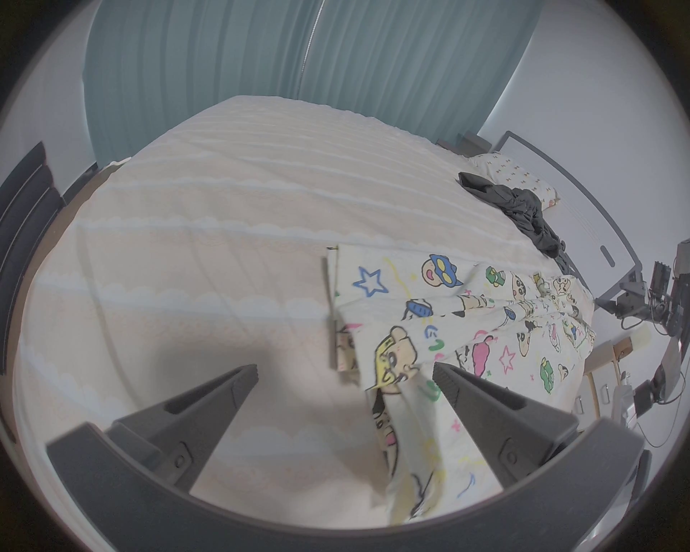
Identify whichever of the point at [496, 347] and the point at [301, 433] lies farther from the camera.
The farther one is the point at [496, 347].

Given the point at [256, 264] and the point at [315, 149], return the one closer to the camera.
The point at [256, 264] sits closer.

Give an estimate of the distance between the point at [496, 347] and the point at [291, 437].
approx 162 mm

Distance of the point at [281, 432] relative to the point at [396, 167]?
Close to 462 mm.

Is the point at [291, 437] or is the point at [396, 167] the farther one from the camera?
That would be the point at [396, 167].

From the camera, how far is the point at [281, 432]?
Maybe 74 mm.

